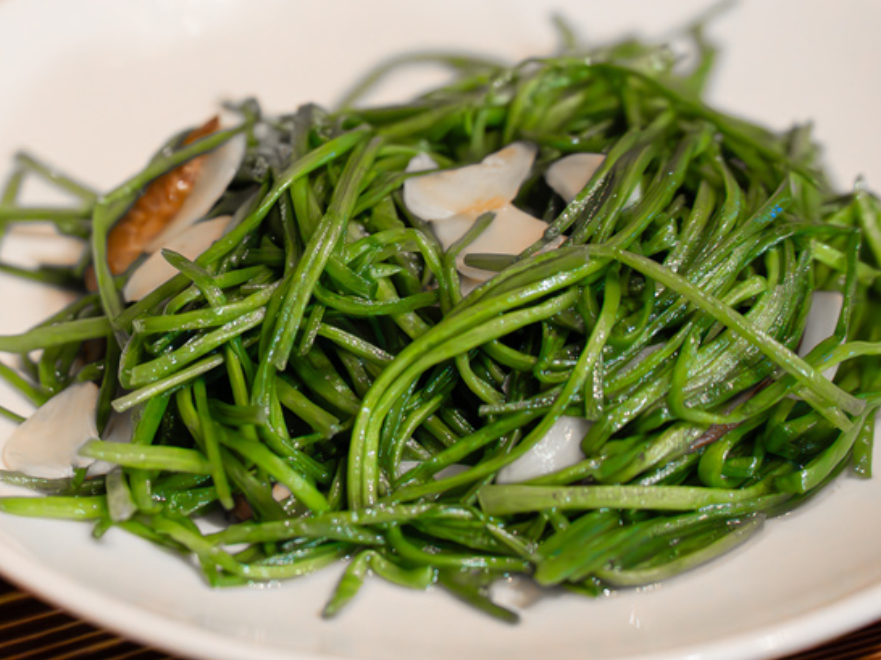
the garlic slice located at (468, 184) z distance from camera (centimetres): 25.7
